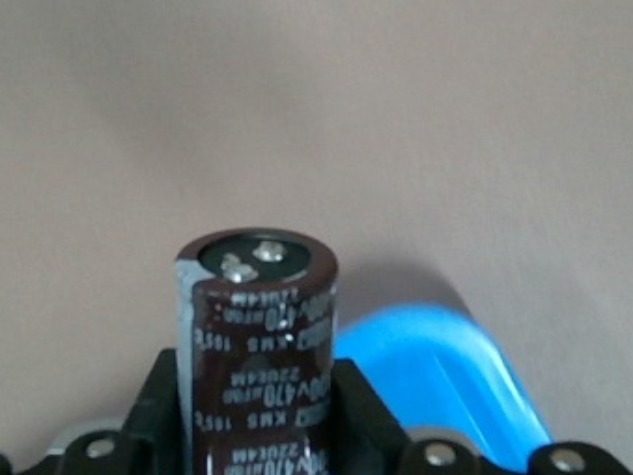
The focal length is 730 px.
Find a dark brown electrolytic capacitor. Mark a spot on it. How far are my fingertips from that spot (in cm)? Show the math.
Where the fingertips would meet: pixel (261, 416), depth ≈ 16.4 cm
Dark brown electrolytic capacitor: pixel (260, 378), depth ≈ 12.4 cm
Ahead = object depth − fingertip depth = 12.4 − 16.4 = -4.0 cm
Right of the fingertips ≈ 0.2 cm
Down from the fingertips ≈ -2.2 cm
Total distance = √(ahead² + right² + down²) = √((-4.0)² + 0.2² + (-2.2)²) = 4.6 cm
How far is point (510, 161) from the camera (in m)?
0.291
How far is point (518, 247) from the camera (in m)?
0.294
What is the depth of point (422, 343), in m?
0.267
